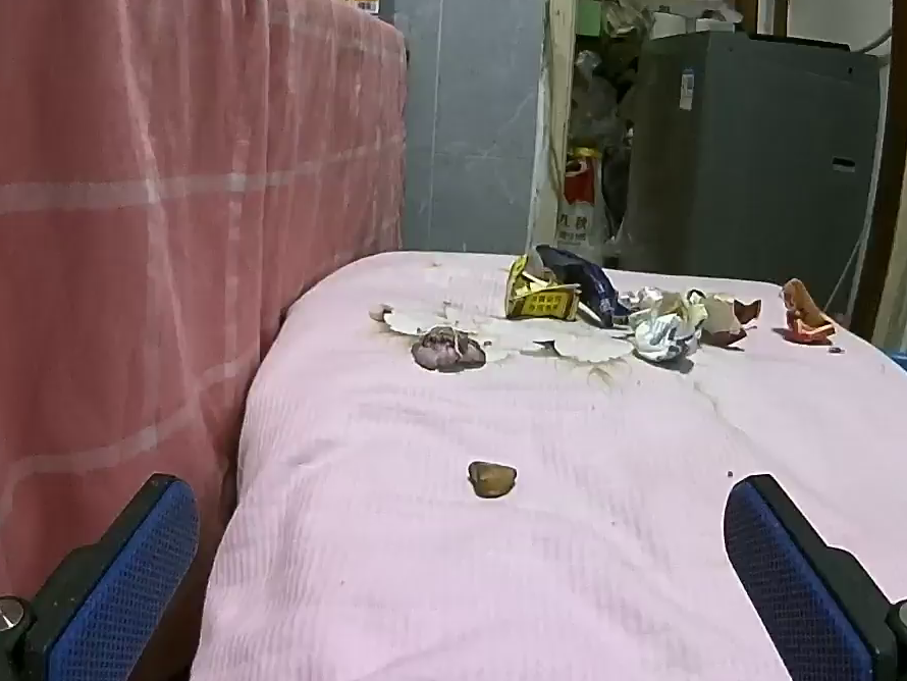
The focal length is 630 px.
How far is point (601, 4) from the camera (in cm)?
190.6
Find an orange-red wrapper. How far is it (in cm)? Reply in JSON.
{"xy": [806, 315], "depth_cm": 43.1}
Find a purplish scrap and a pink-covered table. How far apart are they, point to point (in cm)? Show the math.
Purplish scrap: at (447, 349), depth: about 35.9 cm
Pink-covered table: at (554, 634), depth: about 19.1 cm
Offset in the image plane: about 9.4 cm
Depth offset = 35.9 - 19.1 = 16.8 cm
Total distance = sqrt(offset in the image plane^2 + depth offset^2) = sqrt(9.4^2 + 16.8^2) = 19.3 cm
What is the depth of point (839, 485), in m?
0.261
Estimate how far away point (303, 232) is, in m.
0.492
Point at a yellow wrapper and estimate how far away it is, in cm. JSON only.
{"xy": [539, 295], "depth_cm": 46.8}
